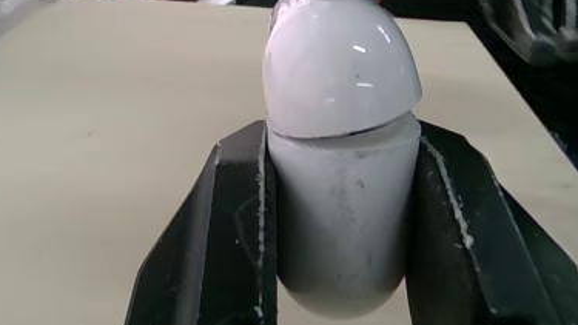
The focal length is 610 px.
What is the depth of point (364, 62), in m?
0.077
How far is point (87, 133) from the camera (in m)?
0.328
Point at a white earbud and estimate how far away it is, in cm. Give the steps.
Location: (341, 77)
Edges: (268, 147), (416, 147)
Size in the image = 416 - 268 = 148 px
Physical size ~ 1.9 cm
Distance from the camera = focal length * physical size / size in the image = 610 * 1.9 / 148 = 7.8 cm
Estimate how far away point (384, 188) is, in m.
0.075
